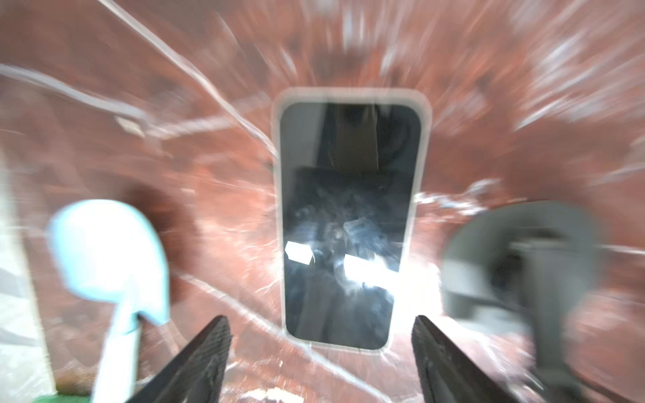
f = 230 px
Gripper should back off from the phone @ (x=348, y=224). Down or up in the image?
Answer:
down
Does the grey stand @ (x=516, y=257) sit within 0.046 m of the gripper's aim axis? Yes or no?
Answer:
no
From the viewpoint of the camera, is the grey stand @ (x=516, y=257) to the right or left of the phone @ (x=348, y=224)?
Answer:
right
After a forward step of 0.1 m, would the gripper's fingertips sit beyond the phone @ (x=348, y=224)? Yes or no?
Answer:
yes
